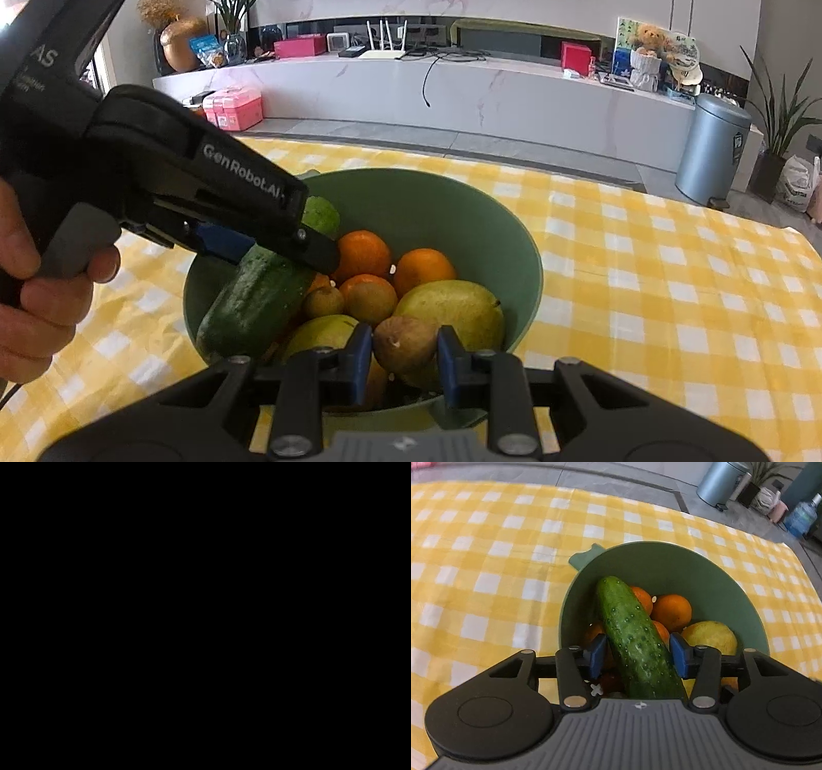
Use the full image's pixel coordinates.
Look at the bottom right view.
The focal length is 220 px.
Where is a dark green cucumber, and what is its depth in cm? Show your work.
Position in the image: (633, 634)
Edges: (611, 649), (658, 632)
Apparent size = √((658 - 611)² + (649 - 632)²) = 50 px
Real size ≈ 3.2 cm
Distance from the camera = focal length × real size / apparent size = 220 × 3.2 / 50 = 14.1 cm
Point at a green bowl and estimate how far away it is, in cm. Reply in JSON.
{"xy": [654, 549], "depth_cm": 18.7}
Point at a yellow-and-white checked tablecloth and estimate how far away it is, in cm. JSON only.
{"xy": [493, 554], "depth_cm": 21.7}
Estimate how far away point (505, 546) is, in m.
0.229
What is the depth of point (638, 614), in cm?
14.4
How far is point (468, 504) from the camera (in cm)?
24.2
